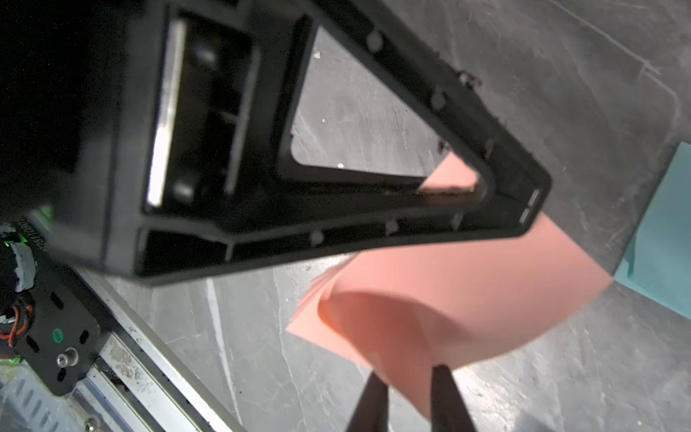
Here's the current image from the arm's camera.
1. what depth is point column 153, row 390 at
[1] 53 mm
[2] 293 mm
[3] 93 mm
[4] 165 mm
2
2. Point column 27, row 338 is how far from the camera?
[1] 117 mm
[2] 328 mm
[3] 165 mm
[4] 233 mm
2
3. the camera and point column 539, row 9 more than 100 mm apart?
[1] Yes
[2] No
1
